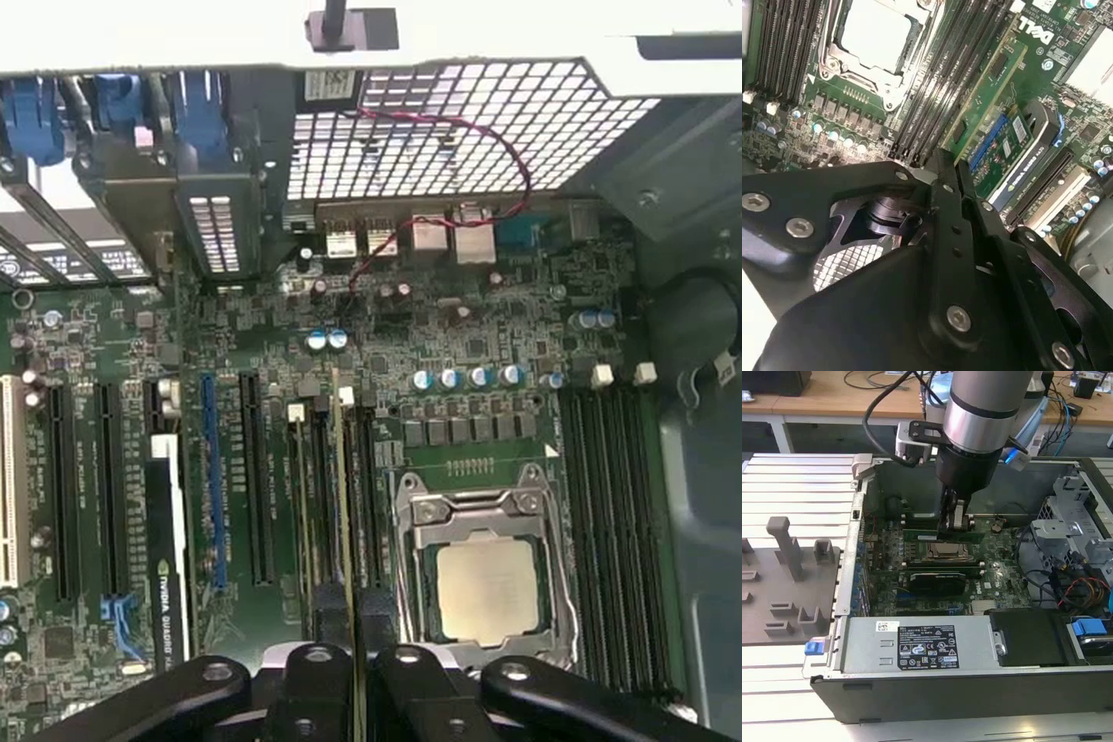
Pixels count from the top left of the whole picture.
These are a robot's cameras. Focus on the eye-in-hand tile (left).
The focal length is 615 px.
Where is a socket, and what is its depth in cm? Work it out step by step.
Position in the image: (485, 579)
Opposite edges: (397, 575), (564, 564)
Span in pixels = sqrt((564 - 397)**2 + (575 - 564)**2) = 167 px
Physical span ~ 7.4 cm
Depth = focal length * physical span / span in pixels = 615 * 7.4 / 167 = 27.3 cm
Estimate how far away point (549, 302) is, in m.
0.285
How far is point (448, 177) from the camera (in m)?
0.229
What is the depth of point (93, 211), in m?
0.189
